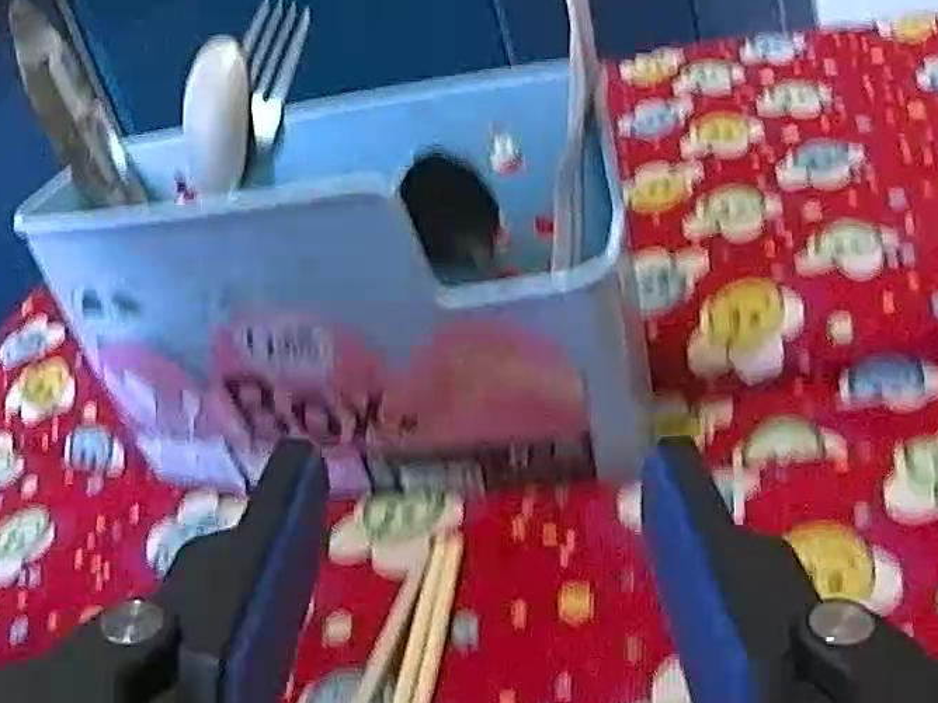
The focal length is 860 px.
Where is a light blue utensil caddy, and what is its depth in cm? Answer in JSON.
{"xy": [254, 316], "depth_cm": 23.8}
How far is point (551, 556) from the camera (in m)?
0.225
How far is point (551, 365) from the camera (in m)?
0.231
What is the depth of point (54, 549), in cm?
27.8
